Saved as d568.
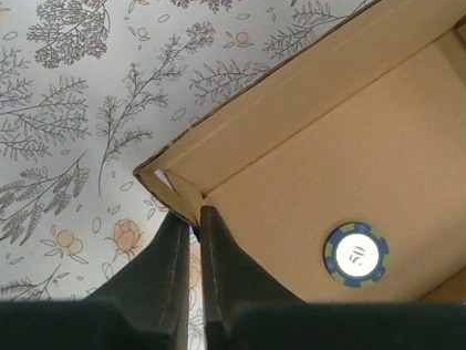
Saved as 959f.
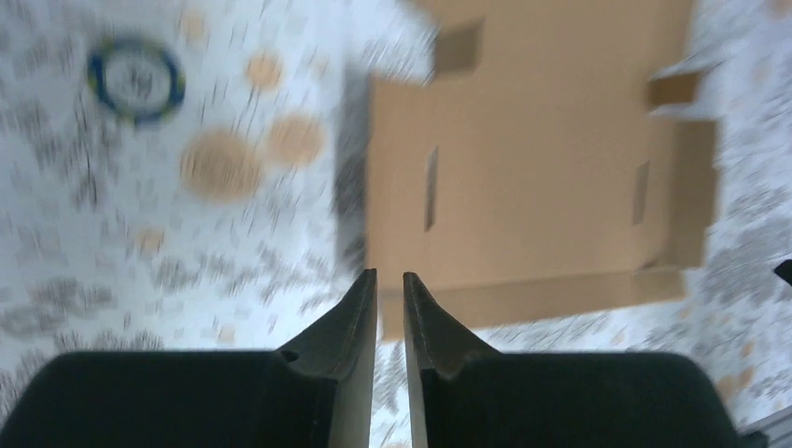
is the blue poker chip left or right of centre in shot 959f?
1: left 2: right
1
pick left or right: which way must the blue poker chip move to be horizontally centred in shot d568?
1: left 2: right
1
